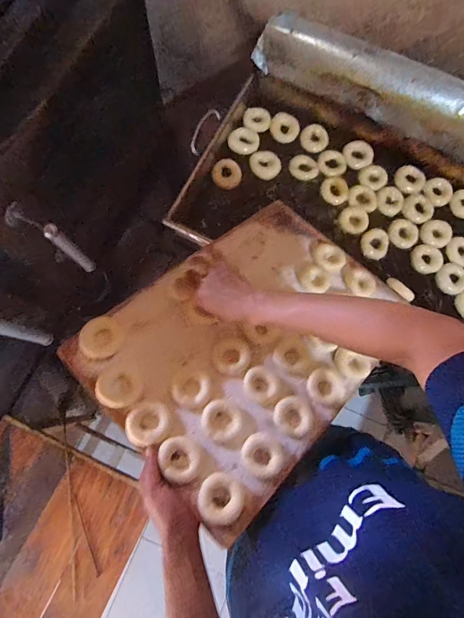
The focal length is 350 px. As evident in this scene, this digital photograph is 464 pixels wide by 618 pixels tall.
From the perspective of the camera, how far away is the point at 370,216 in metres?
0.88

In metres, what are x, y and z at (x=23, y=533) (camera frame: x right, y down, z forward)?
(-0.492, 0.530, 0.819)

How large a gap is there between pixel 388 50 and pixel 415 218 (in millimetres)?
389

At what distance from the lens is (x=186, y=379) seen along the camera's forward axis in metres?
0.60

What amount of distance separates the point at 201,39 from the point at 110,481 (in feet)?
3.88

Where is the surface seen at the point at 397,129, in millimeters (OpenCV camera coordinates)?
(402, -436, 846)

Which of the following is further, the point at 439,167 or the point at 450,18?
the point at 439,167

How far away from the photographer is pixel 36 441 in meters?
0.85

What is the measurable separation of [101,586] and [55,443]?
0.34m

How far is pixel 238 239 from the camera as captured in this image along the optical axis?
2.555 ft

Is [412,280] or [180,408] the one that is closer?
[180,408]

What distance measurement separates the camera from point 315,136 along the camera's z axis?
912mm

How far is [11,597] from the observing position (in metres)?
0.78

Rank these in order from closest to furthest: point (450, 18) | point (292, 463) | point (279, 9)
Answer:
point (292, 463) → point (450, 18) → point (279, 9)

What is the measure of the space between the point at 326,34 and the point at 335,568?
39.96 inches

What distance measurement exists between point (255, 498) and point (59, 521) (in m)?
0.57

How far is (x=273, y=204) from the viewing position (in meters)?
0.83

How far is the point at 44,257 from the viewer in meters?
0.74

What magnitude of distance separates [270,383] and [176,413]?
0.17 m

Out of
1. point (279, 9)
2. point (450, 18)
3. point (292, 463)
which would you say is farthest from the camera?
point (279, 9)

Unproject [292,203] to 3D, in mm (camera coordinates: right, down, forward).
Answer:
(155, -269, 884)

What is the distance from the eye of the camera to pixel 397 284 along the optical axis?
0.77 metres
